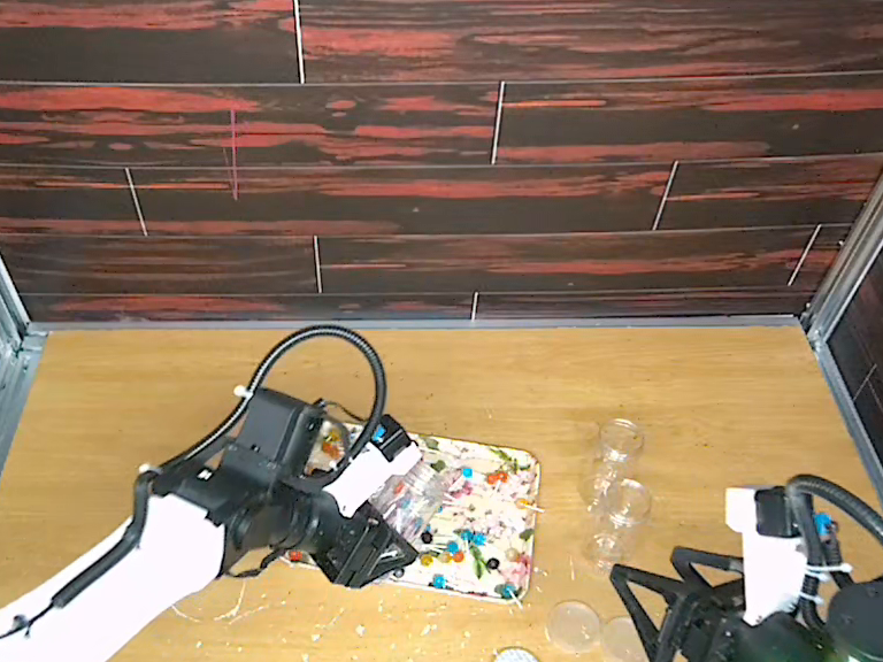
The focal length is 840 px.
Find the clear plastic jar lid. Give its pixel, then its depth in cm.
(571, 625), 93.4 cm
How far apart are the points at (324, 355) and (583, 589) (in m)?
0.471
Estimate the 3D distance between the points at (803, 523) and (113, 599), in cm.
42.8
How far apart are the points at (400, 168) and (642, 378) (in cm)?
44.1
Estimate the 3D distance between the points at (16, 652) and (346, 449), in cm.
32.6
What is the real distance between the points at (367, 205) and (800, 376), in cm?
64.1
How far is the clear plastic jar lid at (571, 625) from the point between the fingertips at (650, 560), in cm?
29.4
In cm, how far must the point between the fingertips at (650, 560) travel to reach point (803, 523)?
15.7
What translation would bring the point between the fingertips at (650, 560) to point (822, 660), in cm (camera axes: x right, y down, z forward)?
4.5, 2.7, -17.2
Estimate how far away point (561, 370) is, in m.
1.168
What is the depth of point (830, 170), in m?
1.057
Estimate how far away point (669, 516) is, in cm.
101.8
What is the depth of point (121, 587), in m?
0.519
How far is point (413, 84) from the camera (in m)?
0.945
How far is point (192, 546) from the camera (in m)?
0.572
